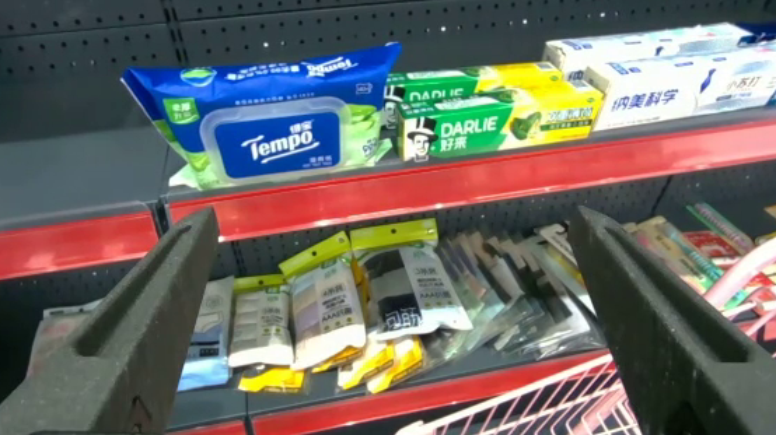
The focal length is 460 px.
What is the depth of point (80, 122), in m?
0.501
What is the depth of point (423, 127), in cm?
42.9
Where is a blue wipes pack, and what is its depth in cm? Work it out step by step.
Pixel: (265, 122)
Edges: (158, 129), (381, 108)
Size in pixels = √((381 - 158)² + (129 - 108)²) = 224 px
Actual size ≈ 18.2 cm
Distance = focal length · actual size / size in pixels = 460 · 18.2 / 224 = 37.4 cm
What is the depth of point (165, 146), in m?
0.469
